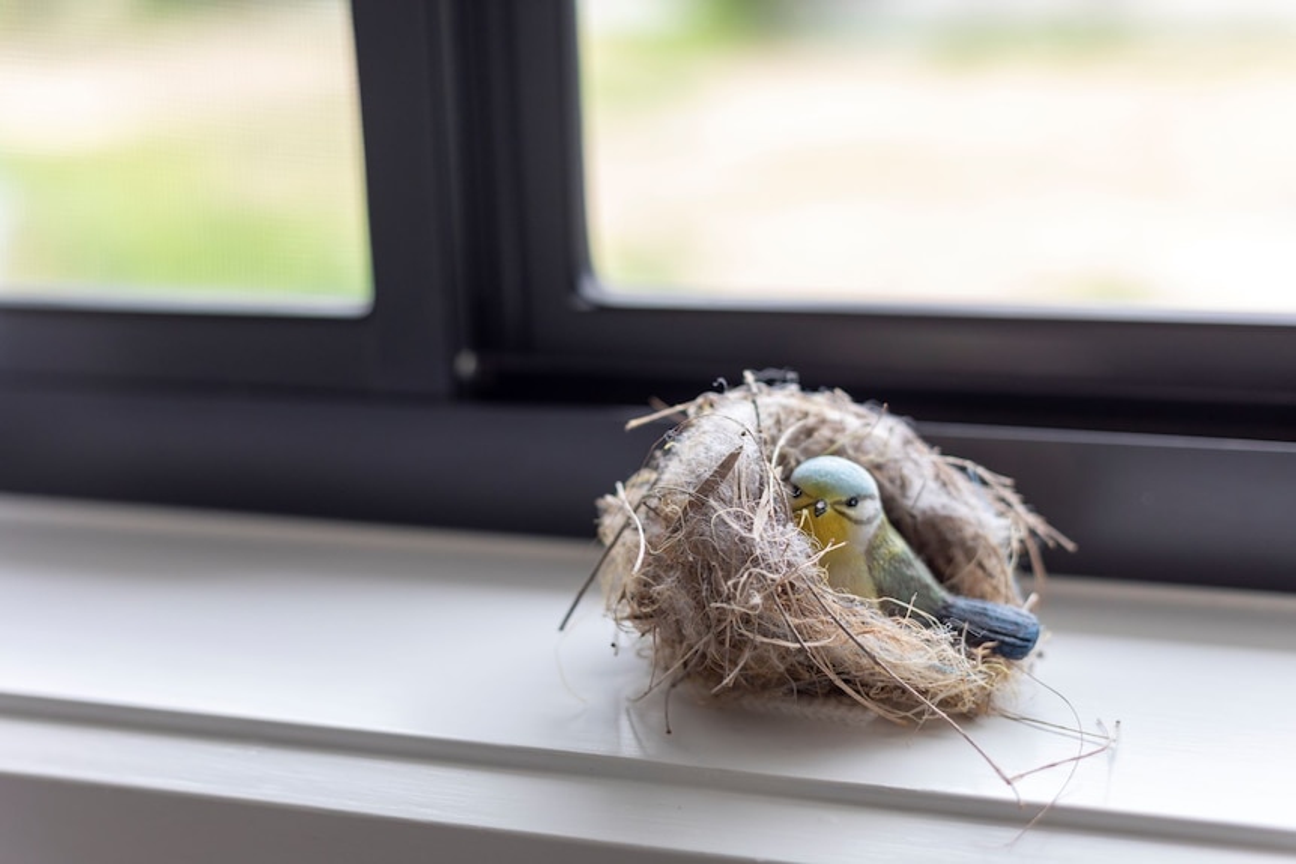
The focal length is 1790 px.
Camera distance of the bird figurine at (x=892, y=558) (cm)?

~35.7 centimeters

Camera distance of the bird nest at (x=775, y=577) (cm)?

~33.2 centimeters

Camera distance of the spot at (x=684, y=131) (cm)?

~45.2 centimeters

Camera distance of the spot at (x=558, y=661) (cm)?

~38.2 centimeters

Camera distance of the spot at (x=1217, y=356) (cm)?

~41.7 centimeters

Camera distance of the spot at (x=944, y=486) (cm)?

~37.7 centimeters

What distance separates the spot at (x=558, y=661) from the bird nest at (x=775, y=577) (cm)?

~6.9 centimeters

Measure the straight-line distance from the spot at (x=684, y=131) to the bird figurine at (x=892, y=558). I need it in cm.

~14.5 centimeters

